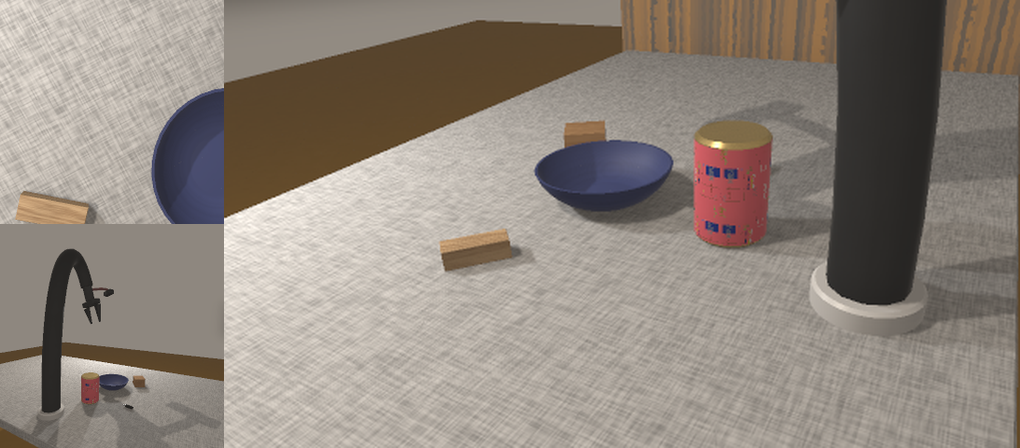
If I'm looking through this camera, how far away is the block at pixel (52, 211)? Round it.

~45 cm

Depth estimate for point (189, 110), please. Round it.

~45 cm

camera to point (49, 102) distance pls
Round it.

~47 cm

